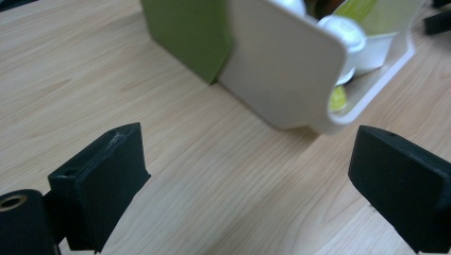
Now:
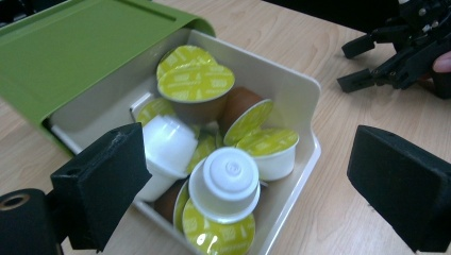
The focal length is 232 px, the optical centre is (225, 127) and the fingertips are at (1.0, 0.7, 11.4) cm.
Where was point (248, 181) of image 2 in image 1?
[358, 39]
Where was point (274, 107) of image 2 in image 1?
[375, 8]
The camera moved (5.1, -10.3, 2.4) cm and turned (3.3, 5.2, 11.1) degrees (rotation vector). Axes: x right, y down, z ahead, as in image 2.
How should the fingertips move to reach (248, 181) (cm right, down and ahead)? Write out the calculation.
Match in image 1: (358, 39)
Lens distortion: small
Without the rotation = (358, 39) rotated by (-3.3, -5.2, -11.1) degrees = (312, 37)
Shift in y = 37 − 181 = -144 px
Pixels from centre = 37 − 127 = -90 px
Depth = (focal length × move down − pixels from centre × move ahead) / shift = (232 × (-10.3) − (-90) × 2.4) / (-144) = (-2389.6 − (-216)) / (-144) = -2173.6 / (-144) = 15.1 cm
Right of the camera = (x − centre x) × depth / focal length = (248 − 225) × 15.1 / 232 = 1.5 cm
Down from the camera = (y − centre y) × depth / focal length = (181 − 127) × 15.1 / 232 = 3.5 cm
From the fingertips = (right, down, depth) − fingertips = (1.5, 3.5, 15.1) − (1.0, 0.7, 11.4) = (0.5, 2.8, 3.7) cm
Would the fingertips close on that exact spot? no
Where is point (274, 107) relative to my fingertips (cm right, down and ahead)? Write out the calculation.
Match in image 1: (375, 8)
Lens distortion: small
Without the rotation = (375, 8) rotated by (-3.3, -5.2, -11.1) degrees = (321, 7)
Shift in y = 7 − 107 = -100 px
Pixels from centre = 7 − 127 = -120 px
Depth = (focal length × move down − pixels from centre × move ahead) / shift = (232 × (-10.3) − (-120) × 2.4) / (-100) = (-2389.6 − (-288)) / (-100) = -2101.6 / (-100) = 21.0 cm
Right of the camera = (x − centre x) × depth / focal length = (274 − 225) × 21.0 / 232 = 4.4 cm
Down from the camera = (y − centre y) × depth / focal length = (107 − 127) × 21.0 / 232 = -1.8 cm
From the fingertips = (right, down, depth) − fingertips = (4.4, -1.8, 21.0) − (1.0, 0.7, 11.4) = (3.4, -2.5, 9.6) cm
Would the fingertips close on that exact spot? no
